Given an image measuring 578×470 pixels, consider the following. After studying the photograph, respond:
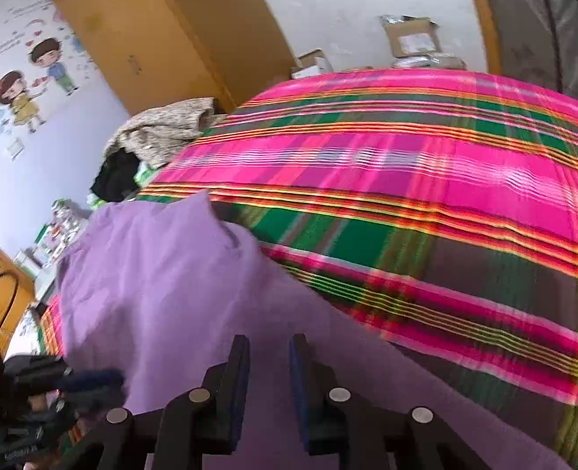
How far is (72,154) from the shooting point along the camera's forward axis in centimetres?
111.1

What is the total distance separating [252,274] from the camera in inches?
6.36

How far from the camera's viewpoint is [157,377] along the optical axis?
0.133 m

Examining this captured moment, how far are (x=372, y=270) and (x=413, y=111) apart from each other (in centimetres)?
24.0

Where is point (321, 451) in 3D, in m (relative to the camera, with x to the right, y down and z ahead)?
(0.011, 0.061, 0.060)

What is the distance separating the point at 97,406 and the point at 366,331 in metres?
0.182

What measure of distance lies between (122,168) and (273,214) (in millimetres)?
868

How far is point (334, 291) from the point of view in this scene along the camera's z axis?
0.518ft

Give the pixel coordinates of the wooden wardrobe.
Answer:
(167,26)

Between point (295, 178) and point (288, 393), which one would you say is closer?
point (288, 393)

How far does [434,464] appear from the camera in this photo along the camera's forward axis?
4.1 centimetres

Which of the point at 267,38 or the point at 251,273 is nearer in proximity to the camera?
the point at 251,273

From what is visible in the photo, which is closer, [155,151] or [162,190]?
[162,190]

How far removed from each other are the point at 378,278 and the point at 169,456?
138 mm

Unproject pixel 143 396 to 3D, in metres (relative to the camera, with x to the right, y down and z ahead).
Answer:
(-0.088, 0.096, 0.126)

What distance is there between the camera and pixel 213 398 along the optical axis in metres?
0.071

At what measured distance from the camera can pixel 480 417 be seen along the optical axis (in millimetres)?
73

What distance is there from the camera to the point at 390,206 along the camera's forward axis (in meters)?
0.190
